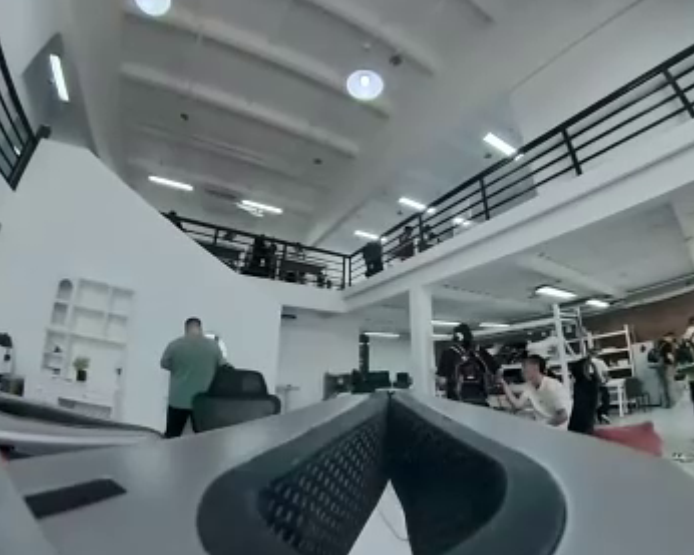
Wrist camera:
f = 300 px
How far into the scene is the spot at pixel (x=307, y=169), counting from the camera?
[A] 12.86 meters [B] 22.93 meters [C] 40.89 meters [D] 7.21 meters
D
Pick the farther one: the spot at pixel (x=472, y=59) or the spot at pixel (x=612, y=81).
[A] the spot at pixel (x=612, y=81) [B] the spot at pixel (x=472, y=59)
B
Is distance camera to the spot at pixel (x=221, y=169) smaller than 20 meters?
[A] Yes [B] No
A
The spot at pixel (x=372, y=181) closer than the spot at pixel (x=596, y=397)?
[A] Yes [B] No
B
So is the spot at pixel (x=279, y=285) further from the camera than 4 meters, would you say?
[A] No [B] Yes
B
